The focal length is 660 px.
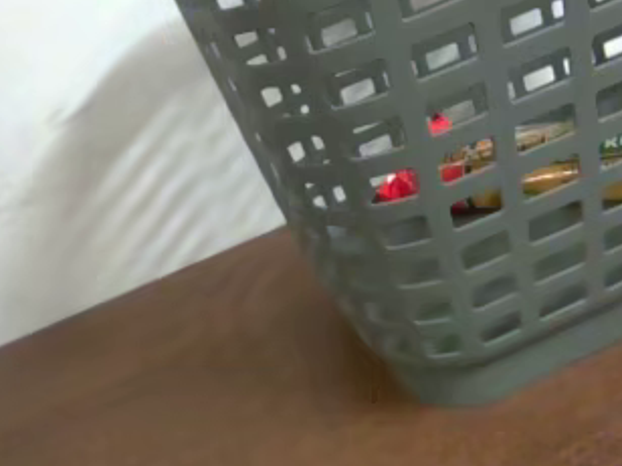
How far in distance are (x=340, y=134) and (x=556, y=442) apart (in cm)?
18.2

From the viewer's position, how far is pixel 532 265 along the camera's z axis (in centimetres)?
29.5

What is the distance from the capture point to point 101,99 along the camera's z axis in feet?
1.82

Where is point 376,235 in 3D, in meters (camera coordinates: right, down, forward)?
(0.027, 0.001, 0.274)

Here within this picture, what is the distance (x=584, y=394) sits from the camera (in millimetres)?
328

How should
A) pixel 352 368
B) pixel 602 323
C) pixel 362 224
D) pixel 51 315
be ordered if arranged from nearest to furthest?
pixel 362 224, pixel 602 323, pixel 352 368, pixel 51 315

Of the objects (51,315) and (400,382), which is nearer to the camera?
(400,382)

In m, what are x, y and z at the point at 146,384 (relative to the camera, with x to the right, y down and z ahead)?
(-0.120, 0.111, 0.468)

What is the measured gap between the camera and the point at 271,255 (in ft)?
1.93

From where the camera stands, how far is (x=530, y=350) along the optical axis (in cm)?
33.0

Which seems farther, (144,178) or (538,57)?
(144,178)

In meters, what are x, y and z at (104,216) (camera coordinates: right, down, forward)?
(-0.186, -0.014, 0.586)

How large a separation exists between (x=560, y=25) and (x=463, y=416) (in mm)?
197

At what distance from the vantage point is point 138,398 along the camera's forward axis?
456 millimetres

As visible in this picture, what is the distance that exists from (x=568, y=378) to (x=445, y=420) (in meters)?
0.07

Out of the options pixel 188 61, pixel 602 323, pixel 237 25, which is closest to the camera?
pixel 237 25

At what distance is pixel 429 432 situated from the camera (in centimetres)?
33.8

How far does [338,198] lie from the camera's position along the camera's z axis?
28.9cm

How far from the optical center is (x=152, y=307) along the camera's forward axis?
57.6 centimetres

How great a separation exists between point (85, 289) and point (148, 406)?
203mm

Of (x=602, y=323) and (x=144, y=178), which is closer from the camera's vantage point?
(x=602, y=323)

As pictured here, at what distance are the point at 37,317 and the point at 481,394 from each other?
17.19 inches

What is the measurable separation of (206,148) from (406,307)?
34.0 centimetres
